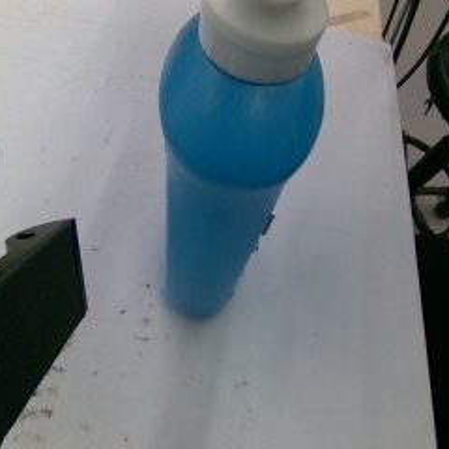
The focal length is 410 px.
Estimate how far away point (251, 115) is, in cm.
10.8
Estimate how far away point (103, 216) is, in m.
0.268
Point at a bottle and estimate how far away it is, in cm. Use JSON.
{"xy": [240, 81], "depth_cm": 10.5}
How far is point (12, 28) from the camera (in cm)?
32.3
